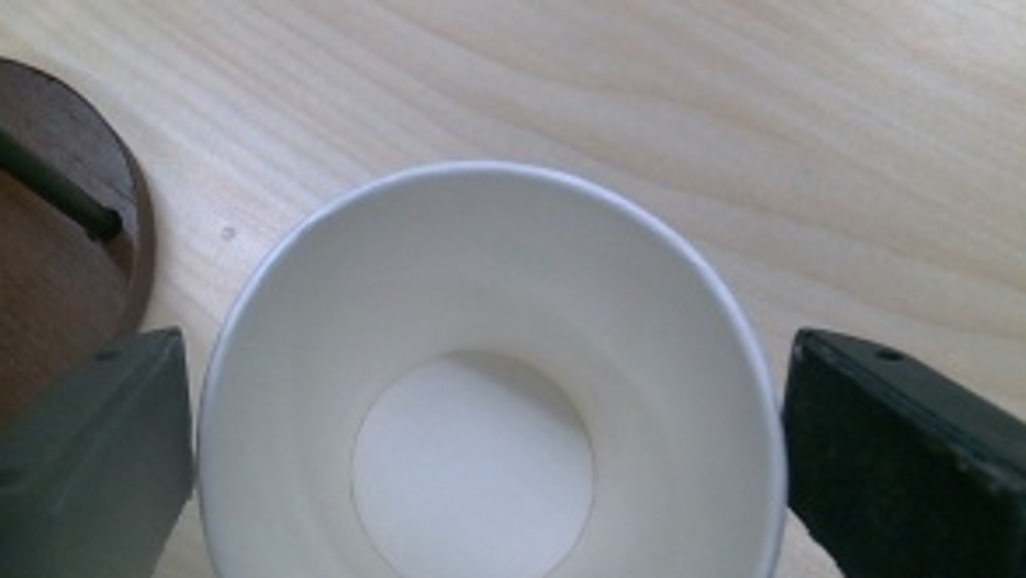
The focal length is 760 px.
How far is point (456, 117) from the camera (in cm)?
19.0
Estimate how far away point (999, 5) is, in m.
0.188
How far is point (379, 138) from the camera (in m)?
0.190
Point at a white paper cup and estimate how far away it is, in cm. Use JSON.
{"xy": [495, 481], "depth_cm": 16.7}
